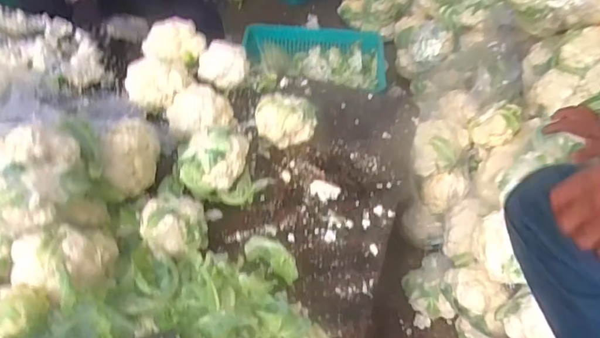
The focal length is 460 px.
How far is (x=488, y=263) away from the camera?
3.465 feet

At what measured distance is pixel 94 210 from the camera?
1001 mm

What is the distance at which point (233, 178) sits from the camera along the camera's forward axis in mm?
1095

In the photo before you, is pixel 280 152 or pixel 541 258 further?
pixel 280 152

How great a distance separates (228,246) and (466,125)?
782mm

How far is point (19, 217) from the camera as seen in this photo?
2.726 feet

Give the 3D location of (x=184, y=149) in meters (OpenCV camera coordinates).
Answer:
(-0.270, -0.046, 1.082)

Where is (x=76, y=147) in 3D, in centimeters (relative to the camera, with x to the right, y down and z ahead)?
(-42.6, -4.1, 88.4)

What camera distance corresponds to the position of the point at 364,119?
1.370 meters

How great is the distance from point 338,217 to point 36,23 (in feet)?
4.369

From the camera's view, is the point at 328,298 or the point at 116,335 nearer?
the point at 116,335

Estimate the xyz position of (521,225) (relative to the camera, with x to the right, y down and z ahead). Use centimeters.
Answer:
(28.9, 7.4, 60.7)

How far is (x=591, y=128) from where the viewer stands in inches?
39.97

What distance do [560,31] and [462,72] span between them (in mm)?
449

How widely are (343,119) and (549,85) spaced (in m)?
0.576

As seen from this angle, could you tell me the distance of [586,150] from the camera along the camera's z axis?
1004 millimetres

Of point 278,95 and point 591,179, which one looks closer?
point 591,179

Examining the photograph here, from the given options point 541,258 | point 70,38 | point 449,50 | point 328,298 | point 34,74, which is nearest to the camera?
point 541,258

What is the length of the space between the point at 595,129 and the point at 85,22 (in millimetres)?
1497

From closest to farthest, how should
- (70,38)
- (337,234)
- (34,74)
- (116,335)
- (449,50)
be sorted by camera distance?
(116,335) → (337,234) → (34,74) → (70,38) → (449,50)

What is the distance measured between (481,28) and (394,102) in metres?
0.574

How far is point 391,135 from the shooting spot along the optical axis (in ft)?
4.267

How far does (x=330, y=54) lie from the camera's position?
1832mm
